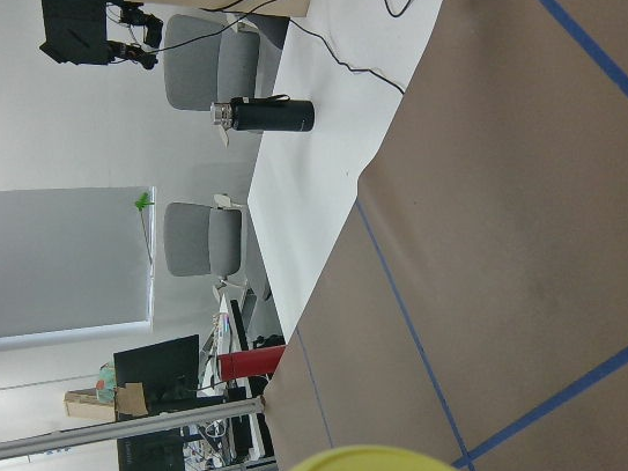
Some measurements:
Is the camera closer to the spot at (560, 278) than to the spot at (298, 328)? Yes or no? yes
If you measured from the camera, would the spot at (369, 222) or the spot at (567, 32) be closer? The spot at (567, 32) is the nearer one.
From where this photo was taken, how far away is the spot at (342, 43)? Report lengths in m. The spot at (342, 43) sits about 1.074m away.
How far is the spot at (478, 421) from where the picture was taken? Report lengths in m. Estimated at 0.585m.
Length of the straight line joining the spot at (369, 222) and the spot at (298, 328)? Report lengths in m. Just about 0.410m.
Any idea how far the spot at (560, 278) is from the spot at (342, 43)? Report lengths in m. Roughly 0.755m.
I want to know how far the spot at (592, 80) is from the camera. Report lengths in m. 0.424m or so.
